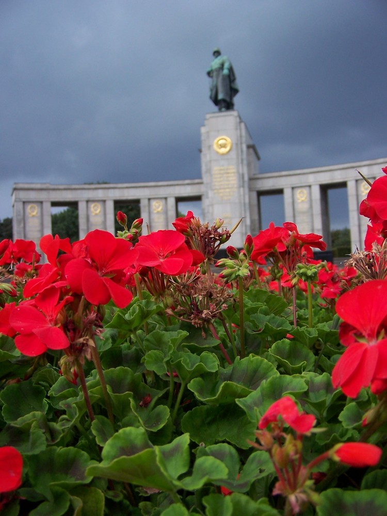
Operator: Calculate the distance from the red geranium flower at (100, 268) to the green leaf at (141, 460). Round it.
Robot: Around 6 in.
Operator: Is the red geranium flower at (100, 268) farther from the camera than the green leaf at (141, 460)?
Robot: Yes.
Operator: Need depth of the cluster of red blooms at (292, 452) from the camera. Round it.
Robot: Around 14 in.
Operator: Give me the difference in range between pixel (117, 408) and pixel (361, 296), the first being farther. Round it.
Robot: Around 5 in.
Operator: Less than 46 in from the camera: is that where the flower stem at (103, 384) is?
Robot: Yes.
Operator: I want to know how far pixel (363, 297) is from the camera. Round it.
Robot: Around 16 in.
